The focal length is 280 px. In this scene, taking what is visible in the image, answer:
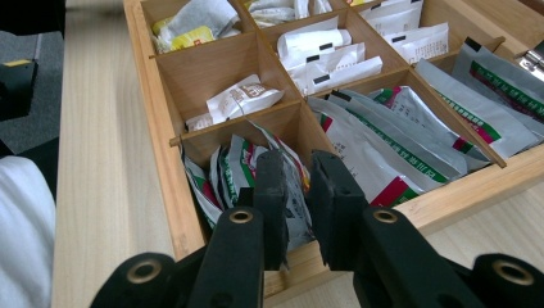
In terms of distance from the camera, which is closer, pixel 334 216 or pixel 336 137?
pixel 334 216

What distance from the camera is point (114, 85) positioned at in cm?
26.4

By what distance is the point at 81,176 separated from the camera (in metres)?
0.21

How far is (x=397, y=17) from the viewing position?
0.692 ft

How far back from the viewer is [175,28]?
21.3 cm

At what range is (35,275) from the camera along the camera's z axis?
205mm

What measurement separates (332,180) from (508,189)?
9.9 centimetres

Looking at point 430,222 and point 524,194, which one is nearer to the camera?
point 430,222

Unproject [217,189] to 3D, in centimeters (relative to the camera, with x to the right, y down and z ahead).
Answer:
(-2.7, 1.8, 14.2)

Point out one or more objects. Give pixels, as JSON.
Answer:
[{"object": "green-and-white tea bag", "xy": [291, 193]}]

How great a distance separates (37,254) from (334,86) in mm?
253

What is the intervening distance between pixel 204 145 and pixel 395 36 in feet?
0.51

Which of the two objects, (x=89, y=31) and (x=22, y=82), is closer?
(x=89, y=31)

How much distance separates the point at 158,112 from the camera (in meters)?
0.15

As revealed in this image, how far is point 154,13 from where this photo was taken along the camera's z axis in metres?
0.22

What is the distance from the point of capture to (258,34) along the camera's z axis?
0.603ft

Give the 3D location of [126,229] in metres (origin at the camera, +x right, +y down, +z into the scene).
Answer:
(-0.100, 0.052, 0.191)

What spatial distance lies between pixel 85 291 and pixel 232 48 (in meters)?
0.18
